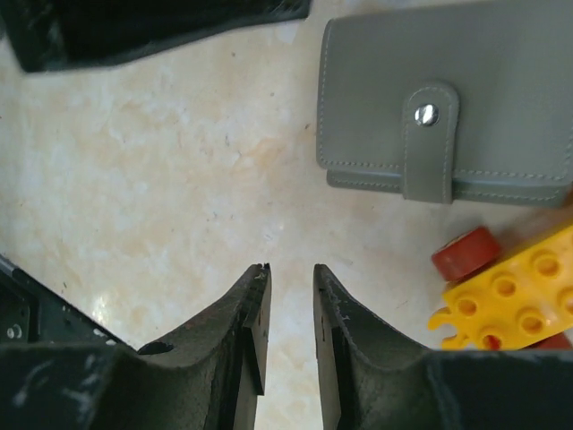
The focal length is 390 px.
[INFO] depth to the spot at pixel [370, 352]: 0.068 m
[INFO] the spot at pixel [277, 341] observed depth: 0.235 m
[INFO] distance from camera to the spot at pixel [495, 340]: 0.148 m
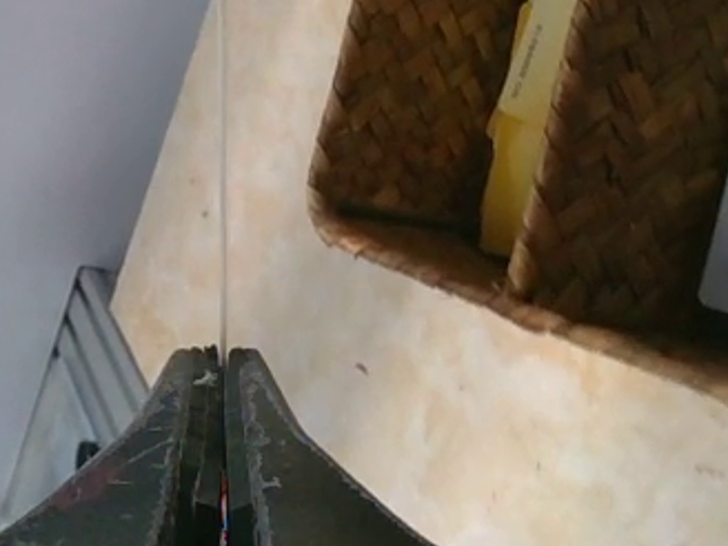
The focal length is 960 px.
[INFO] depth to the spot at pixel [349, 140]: 0.307 m
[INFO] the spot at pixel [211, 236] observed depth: 0.530 m
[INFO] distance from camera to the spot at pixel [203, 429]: 0.107 m
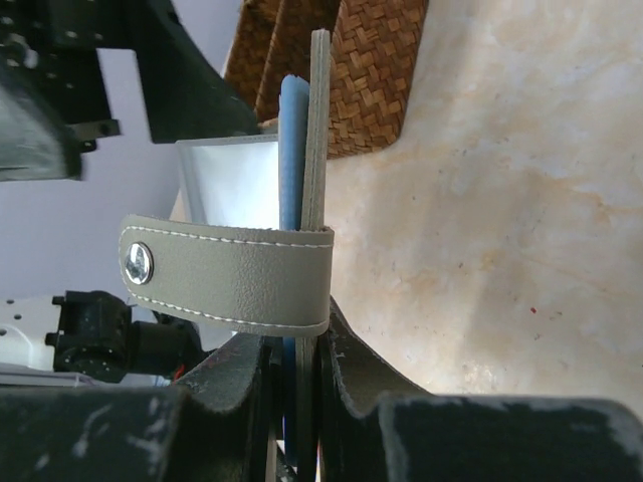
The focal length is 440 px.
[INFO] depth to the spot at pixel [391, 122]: 0.323 m
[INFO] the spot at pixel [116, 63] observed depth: 0.663 m
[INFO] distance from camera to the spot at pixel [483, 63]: 0.284 m
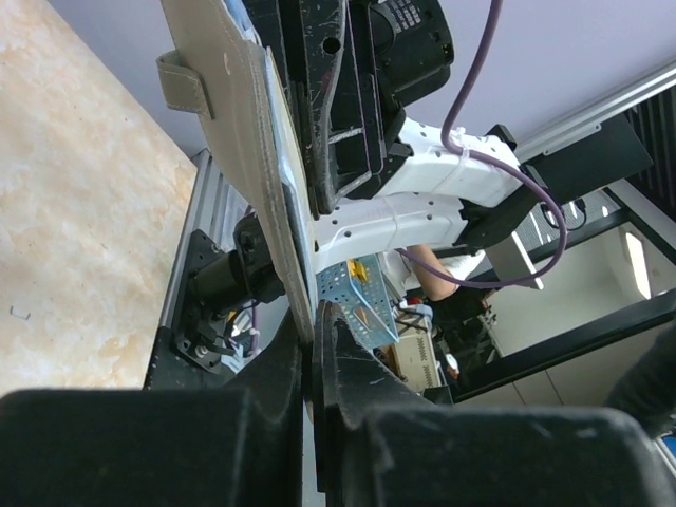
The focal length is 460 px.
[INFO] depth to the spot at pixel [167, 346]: 0.448 m
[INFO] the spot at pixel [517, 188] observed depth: 0.496 m
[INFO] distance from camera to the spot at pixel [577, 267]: 4.626 m
